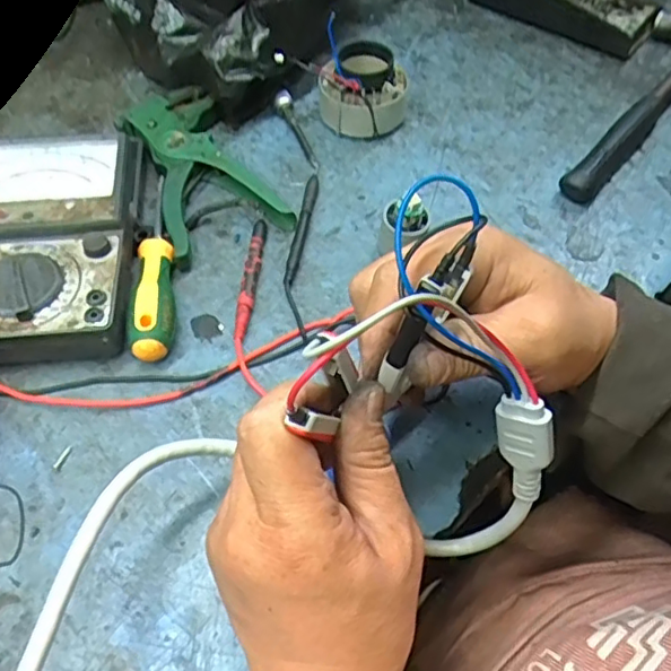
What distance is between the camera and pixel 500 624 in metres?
0.355

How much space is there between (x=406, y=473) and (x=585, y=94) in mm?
383

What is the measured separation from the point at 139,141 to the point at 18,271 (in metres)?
0.158

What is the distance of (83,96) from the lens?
1.868 ft

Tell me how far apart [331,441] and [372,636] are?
7.4 centimetres

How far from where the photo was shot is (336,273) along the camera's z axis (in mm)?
456

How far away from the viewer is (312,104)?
55.5 centimetres

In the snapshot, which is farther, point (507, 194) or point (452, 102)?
point (452, 102)

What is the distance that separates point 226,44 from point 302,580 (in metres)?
0.400

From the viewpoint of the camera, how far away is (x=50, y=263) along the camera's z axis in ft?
1.339

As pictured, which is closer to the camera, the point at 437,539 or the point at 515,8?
the point at 437,539

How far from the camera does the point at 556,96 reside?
57.1 centimetres

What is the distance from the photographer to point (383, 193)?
49.6 centimetres

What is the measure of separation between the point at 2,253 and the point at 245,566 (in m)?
0.274

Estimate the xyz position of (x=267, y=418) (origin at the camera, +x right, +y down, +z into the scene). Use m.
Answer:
(-0.025, 0.030, 0.247)

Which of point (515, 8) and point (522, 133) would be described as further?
point (515, 8)

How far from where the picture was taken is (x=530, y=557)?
40.1 centimetres

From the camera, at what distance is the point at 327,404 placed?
0.272 m

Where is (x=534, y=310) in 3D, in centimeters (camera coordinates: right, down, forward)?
(8.5, -1.1, 29.2)

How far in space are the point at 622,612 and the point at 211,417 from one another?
9.15 inches

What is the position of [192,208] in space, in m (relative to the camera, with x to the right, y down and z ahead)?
(-0.102, -0.091, 0.491)

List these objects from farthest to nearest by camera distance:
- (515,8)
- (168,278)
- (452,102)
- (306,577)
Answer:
(515,8)
(452,102)
(168,278)
(306,577)

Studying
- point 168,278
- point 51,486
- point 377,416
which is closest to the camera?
point 377,416
